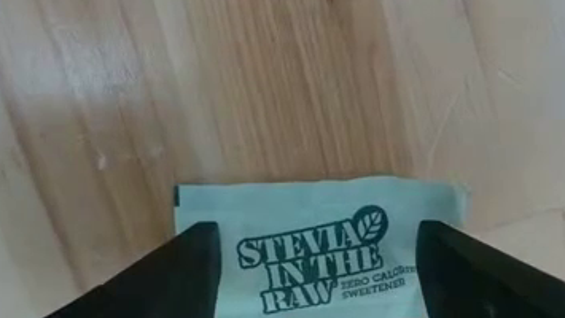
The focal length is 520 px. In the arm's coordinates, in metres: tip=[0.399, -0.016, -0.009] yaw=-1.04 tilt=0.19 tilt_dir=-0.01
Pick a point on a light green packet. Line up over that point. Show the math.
Light green packet: at (317, 256)
Spot straight below the gripper: (320, 246)
Offset right in the image ≈ 0.000 m
Offset up in the image ≈ -0.002 m
Image right, in the arm's axes = (cos(yaw), sin(yaw)) = (cos(-1.04), sin(-1.04)) = (0.506, -0.862)
Image up, in the arm's axes = (-sin(yaw), cos(yaw)) = (0.862, 0.506)
Move = offset right × image right + offset up × image up = 0.000 × (0.506, -0.862) + (-0.002) × (0.862, 0.506) = (-0.002, -0.001) m
Target = tip + move = (0.399, -0.016) + (-0.002, -0.001) = (0.397, -0.017) m
Distance to move = √((-0.002)² + (-0.001)²) = 0.002 m
Already lined up (within 0.02 m)? 0.002 < 0.02, so yes
